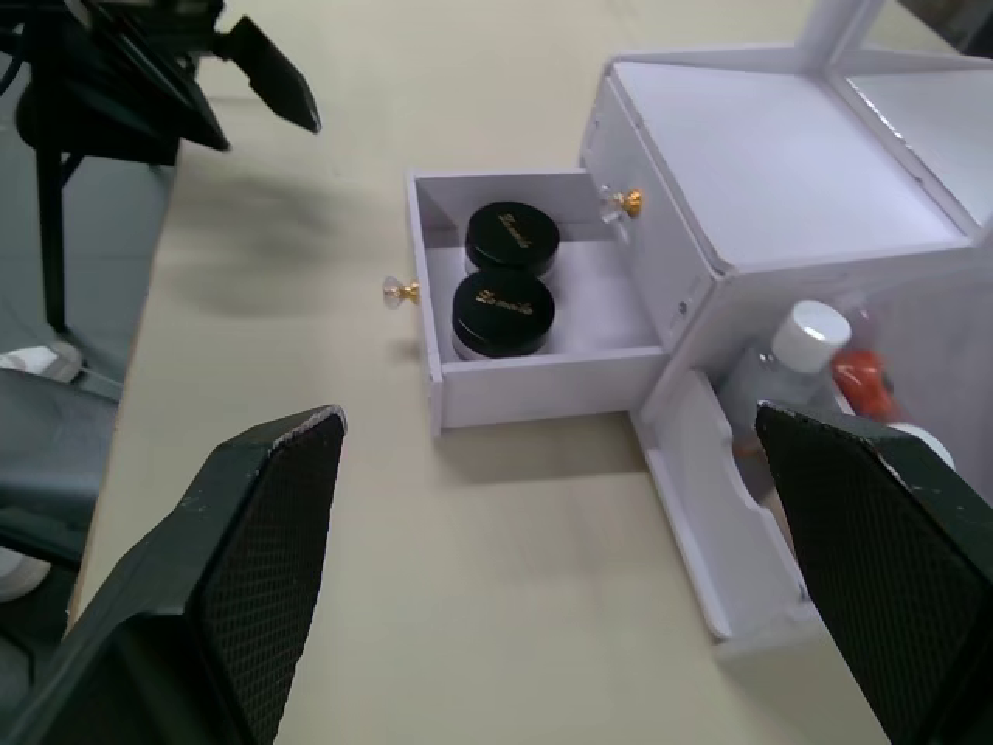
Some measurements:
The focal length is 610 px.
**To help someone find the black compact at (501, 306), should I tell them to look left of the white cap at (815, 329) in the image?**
yes

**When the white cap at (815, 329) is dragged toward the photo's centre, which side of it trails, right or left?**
right

